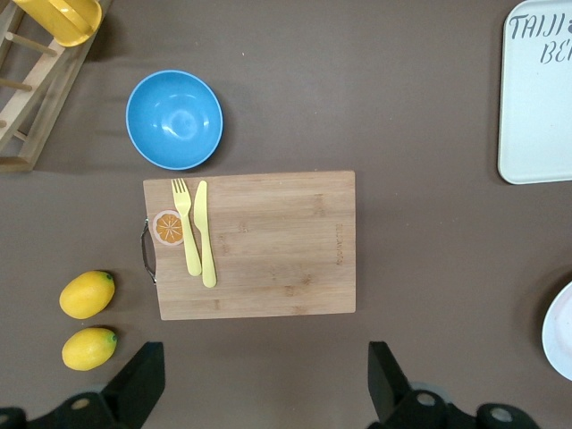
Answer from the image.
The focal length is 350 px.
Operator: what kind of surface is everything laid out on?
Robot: It's a plain, flat grey-brown tabletop.
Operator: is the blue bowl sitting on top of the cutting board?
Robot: No, it's off the board
Operator: At what distance from the camera does the cutting board @ 256,244 appear in mm?
Robot: 555 mm
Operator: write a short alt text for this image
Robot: Top-down view of a table with a yellow fork and knife on a wooden board, a blue bowl and two lemons.
Operator: Is point 281,324 out past 250 mm from the camera? Reply YES or NO.
Robot: YES
